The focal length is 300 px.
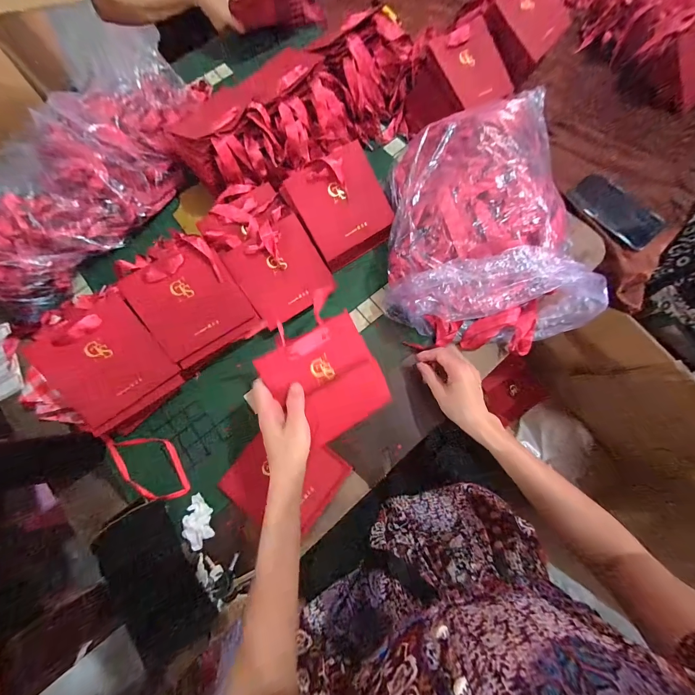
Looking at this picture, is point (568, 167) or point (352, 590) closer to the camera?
point (352, 590)

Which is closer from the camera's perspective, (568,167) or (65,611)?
(65,611)

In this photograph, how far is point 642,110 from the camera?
623 mm

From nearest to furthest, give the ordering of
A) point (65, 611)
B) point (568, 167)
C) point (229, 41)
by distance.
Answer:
point (65, 611) → point (568, 167) → point (229, 41)

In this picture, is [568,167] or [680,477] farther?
[680,477]

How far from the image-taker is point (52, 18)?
2.508 ft

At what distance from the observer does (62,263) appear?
52.8 cm

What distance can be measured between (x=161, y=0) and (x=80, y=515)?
1.003m

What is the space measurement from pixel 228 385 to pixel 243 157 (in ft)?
1.293

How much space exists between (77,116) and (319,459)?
71.5 cm

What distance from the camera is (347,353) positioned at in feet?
1.322

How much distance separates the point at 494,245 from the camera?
1.450 ft

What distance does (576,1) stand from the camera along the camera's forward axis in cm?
70.5

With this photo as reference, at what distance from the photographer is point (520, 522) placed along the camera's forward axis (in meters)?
0.503

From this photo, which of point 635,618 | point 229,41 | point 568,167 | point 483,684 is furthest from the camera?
point 229,41

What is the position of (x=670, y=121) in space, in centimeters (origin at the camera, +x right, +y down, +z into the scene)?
(61.5, -43.1, 58.0)

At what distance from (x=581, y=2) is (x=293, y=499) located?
46.54 inches

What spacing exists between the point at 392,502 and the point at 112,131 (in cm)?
82.1

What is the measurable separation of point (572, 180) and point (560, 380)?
0.528 m

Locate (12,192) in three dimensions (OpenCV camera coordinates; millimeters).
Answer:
(-551, -255, 500)

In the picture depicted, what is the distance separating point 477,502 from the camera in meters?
0.507

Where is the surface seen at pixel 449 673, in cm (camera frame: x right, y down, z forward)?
(8.3, 26.6, 24.8)

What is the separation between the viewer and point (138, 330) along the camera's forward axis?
1.489ft
